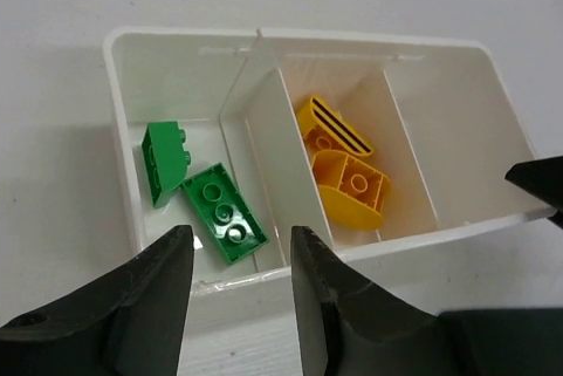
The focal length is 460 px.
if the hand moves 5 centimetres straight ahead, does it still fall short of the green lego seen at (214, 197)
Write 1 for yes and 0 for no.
1
